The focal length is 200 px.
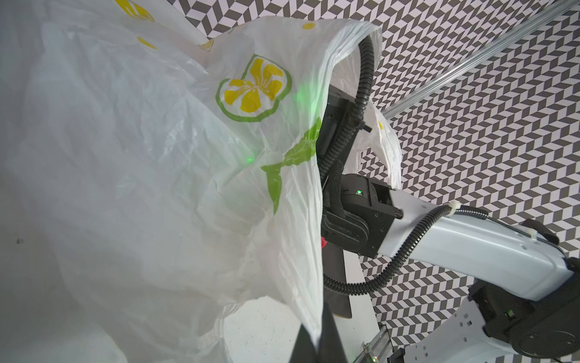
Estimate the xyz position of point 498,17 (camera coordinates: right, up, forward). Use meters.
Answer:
(0.604, 0.523, 0.639)

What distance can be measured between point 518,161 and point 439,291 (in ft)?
1.514

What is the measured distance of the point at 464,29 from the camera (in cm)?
64.9

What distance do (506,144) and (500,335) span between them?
67.6 centimetres

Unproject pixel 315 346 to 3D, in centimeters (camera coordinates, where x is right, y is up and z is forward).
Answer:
(0.3, -4.3, 6.2)

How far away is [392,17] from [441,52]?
0.265m

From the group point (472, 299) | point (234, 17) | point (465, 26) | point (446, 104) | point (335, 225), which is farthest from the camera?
point (446, 104)

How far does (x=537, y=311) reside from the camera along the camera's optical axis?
0.710 feet

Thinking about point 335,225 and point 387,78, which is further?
point 387,78

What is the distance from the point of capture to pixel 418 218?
201 millimetres

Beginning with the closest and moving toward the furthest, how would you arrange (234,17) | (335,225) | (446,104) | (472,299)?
(335,225)
(472,299)
(234,17)
(446,104)

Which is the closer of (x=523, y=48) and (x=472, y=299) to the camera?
(x=472, y=299)

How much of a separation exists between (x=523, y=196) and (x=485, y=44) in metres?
0.511

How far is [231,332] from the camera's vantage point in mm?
266

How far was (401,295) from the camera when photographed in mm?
715

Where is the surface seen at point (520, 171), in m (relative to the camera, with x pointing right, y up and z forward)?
(0.672, 0.072, 0.636)

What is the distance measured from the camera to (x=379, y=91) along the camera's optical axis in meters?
0.788

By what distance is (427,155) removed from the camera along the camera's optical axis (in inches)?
31.41

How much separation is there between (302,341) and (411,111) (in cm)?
98.7

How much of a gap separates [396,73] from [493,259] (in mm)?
720

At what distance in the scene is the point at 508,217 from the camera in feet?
2.074

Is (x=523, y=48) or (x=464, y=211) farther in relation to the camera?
(x=523, y=48)

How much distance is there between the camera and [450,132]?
2.515ft
